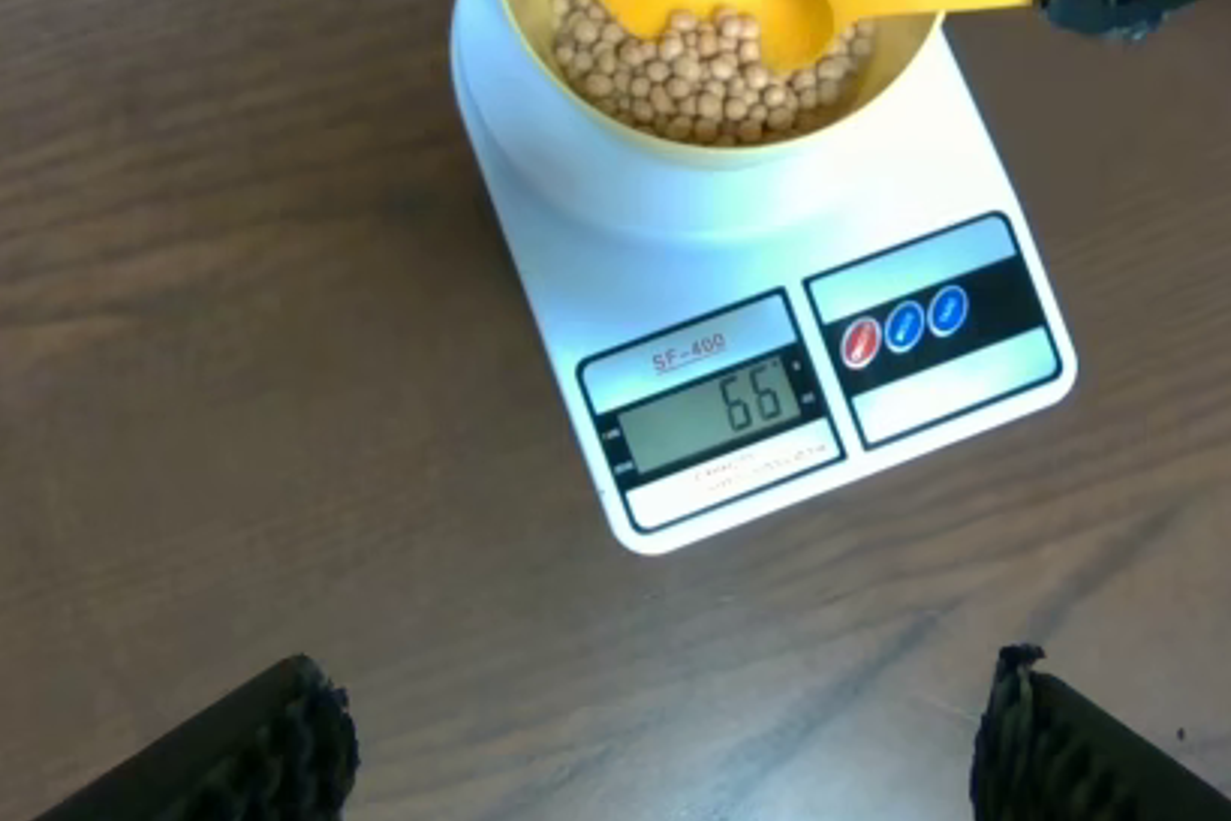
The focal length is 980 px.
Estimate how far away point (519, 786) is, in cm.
29.0
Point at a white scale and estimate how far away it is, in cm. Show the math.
Position in the image: (796, 308)
Opposite edges: (516, 258), (964, 90)
Size in the image = √((964 - 516)² + (258 - 90)²) = 478 px
True size ≈ 14.8 cm
Distance from the camera = focal length × true size / size in the image = 980 × 14.8 / 478 = 30.3 cm
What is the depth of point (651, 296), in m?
0.293
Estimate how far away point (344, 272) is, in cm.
31.5
